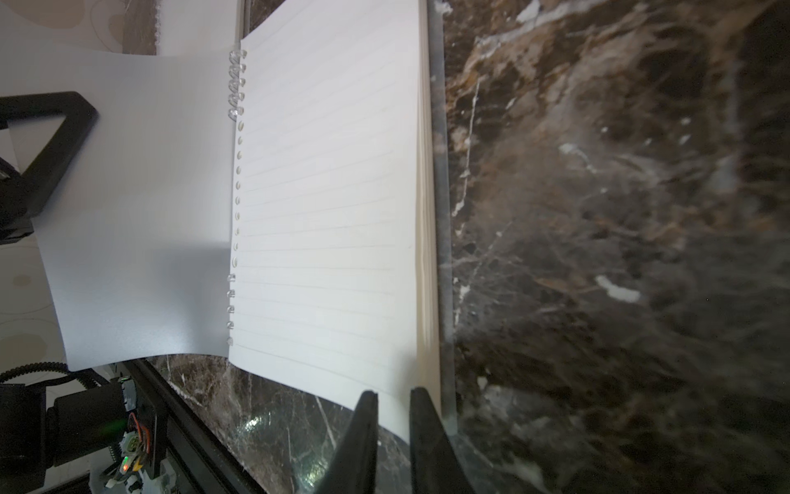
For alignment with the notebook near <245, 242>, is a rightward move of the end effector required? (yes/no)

no

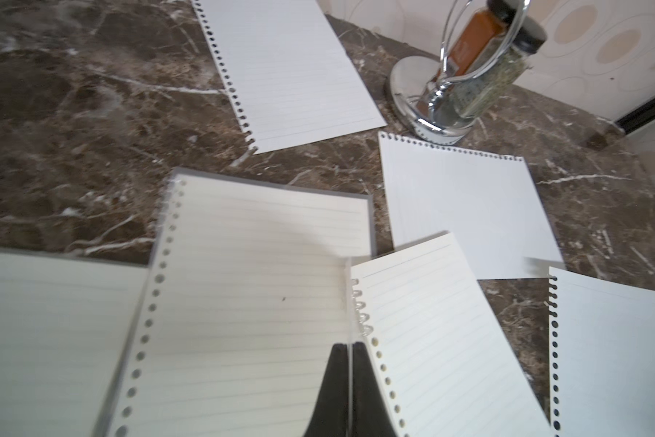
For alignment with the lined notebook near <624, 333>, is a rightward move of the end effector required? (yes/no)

yes

